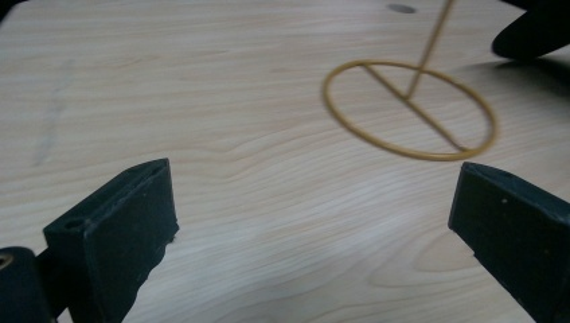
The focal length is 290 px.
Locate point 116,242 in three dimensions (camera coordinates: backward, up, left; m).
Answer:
(-0.064, -0.018, 0.037)

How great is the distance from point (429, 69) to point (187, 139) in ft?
0.877

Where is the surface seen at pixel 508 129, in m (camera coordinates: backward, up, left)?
(-0.253, 0.027, -0.198)

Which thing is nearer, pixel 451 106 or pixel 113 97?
pixel 113 97

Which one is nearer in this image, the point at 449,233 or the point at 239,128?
the point at 449,233

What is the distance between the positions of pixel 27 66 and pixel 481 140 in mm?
411

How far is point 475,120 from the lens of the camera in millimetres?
259

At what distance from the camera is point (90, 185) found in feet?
0.587

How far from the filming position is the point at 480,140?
23.9 cm

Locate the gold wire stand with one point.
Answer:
[410, 111]

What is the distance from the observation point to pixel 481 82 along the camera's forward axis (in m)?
0.313

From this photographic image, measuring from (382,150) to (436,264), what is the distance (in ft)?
0.298

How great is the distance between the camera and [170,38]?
335 mm

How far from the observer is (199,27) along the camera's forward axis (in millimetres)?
362

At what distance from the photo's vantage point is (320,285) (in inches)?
5.71

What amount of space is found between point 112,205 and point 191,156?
14.1 centimetres

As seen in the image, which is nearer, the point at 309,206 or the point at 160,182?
the point at 160,182

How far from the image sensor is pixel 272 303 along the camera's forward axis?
13.7 cm
